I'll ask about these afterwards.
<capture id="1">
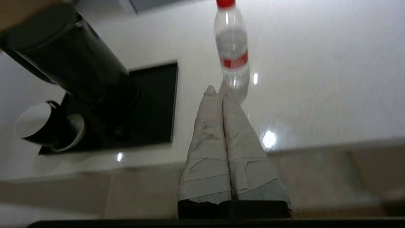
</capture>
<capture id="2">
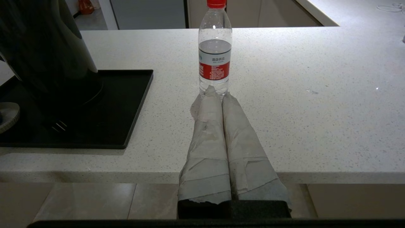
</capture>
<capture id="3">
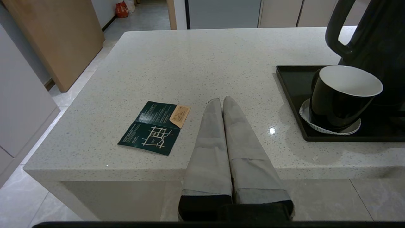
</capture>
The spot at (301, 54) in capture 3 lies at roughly 593 mm from the camera.
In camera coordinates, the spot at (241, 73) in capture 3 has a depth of 534 mm.
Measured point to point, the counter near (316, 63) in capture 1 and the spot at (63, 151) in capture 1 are 638 mm apart.
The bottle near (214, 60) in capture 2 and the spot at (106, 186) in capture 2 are 1088 mm apart.
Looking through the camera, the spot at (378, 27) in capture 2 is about 717 mm away.
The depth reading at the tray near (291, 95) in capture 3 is 452 mm.
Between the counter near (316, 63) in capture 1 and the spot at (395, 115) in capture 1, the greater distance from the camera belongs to the counter near (316, 63) in capture 1.
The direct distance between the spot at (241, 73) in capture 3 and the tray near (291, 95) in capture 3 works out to 142 mm.
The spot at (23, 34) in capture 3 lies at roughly 1370 mm from the camera.
